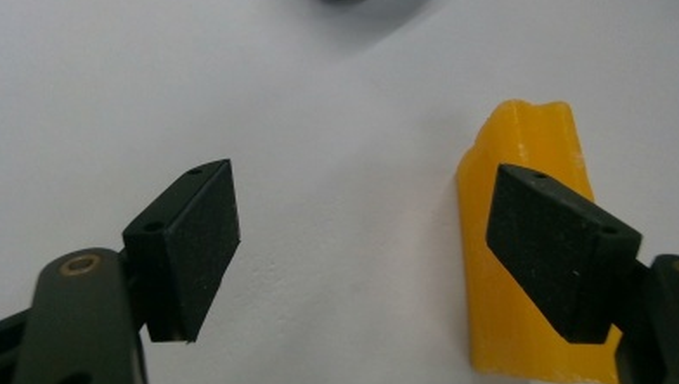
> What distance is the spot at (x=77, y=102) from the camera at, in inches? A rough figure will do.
Approx. 9 in
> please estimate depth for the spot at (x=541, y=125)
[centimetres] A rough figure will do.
Approx. 15 cm
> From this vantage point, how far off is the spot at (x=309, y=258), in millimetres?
Approx. 194 mm
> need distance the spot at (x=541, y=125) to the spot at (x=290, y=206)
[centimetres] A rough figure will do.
Approx. 13 cm
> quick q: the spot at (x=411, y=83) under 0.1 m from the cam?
No
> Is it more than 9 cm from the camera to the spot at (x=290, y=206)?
Yes
